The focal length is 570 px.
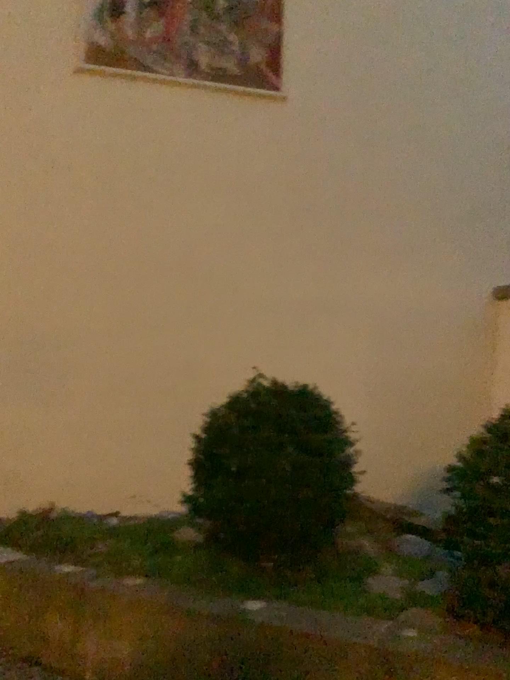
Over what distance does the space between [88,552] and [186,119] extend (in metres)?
3.52

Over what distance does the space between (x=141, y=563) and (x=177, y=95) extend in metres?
3.74

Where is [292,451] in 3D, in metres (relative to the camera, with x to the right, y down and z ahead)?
(0.19, 0.59, 2.85)

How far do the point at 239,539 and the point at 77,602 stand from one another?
951 mm

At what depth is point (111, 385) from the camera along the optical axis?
183 inches

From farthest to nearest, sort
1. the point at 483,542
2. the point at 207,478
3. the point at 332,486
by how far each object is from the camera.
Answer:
1. the point at 207,478
2. the point at 332,486
3. the point at 483,542

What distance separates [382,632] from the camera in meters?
2.33

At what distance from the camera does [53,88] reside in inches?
183

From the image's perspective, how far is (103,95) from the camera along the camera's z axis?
4.75m

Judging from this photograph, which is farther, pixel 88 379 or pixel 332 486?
pixel 88 379

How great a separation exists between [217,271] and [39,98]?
78.7 inches

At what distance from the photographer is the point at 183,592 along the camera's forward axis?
2.80 metres

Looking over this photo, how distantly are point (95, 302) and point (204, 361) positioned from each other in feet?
3.33

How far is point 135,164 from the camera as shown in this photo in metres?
4.78

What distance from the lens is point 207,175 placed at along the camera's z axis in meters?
4.93

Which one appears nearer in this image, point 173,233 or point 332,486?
point 332,486

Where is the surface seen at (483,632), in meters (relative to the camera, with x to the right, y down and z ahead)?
(0.92, 1.21, 2.29)

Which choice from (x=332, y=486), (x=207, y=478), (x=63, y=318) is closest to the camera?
(x=332, y=486)

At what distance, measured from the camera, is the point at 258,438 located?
290 cm

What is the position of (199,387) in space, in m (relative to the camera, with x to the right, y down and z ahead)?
(-0.46, 0.47, 4.81)

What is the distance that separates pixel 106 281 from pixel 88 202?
0.67m

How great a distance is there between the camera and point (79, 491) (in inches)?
177

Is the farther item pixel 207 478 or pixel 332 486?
pixel 207 478
